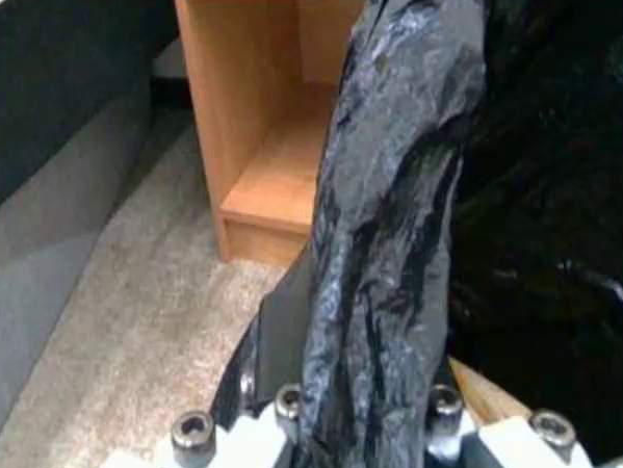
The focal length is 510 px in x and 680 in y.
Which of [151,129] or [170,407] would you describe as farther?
[151,129]

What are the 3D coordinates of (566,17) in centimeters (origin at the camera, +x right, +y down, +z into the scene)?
(7.7, -4.9, 16.0)

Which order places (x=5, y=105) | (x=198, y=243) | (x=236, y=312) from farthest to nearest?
(x=198, y=243) → (x=236, y=312) → (x=5, y=105)

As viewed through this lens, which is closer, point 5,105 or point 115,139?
point 5,105

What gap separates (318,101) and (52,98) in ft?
1.404

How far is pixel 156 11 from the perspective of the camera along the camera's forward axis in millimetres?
679

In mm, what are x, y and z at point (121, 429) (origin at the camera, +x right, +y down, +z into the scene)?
(-210, 161, 538)

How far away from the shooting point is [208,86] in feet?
2.012

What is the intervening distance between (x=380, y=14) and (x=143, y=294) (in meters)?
0.622

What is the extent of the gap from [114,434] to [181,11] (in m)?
0.355

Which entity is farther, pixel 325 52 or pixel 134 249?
pixel 325 52

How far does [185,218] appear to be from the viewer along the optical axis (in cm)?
78.5

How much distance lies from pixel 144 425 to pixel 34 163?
0.240 meters

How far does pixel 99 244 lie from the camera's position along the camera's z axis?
756 millimetres

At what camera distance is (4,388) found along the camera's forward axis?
541 mm

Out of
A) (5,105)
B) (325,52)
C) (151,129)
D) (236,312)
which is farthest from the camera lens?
(151,129)

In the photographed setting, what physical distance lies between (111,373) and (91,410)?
43mm

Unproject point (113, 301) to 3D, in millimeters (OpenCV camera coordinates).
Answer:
(-270, 69, 675)

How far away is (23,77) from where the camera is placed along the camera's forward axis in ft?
1.574

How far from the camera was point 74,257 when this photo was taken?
0.689 meters

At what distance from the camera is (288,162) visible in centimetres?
73.1

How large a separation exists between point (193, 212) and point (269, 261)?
0.559 feet

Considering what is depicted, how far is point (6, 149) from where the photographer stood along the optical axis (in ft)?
1.575
